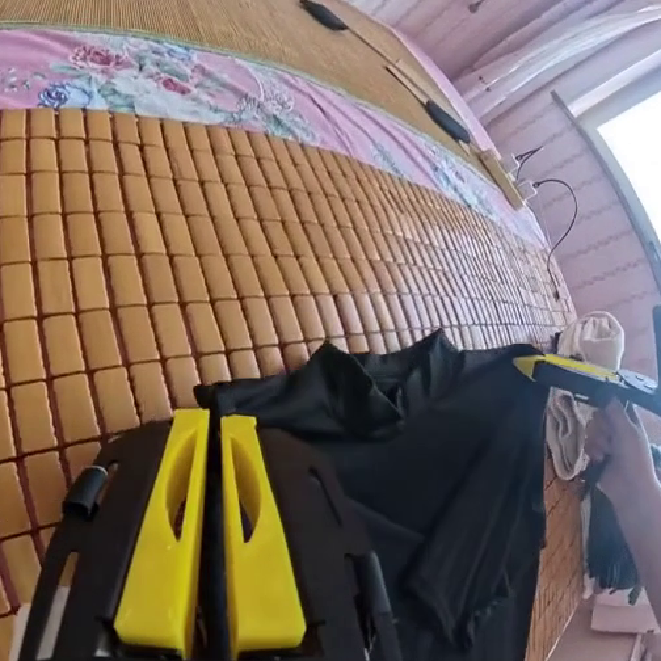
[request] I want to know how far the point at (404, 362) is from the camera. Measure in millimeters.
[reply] 394
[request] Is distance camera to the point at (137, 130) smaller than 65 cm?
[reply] Yes
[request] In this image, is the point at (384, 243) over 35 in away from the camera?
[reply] No
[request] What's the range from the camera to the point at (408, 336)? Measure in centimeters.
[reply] 45.0
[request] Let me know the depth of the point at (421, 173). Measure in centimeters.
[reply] 71.5
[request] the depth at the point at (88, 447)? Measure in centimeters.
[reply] 18.0
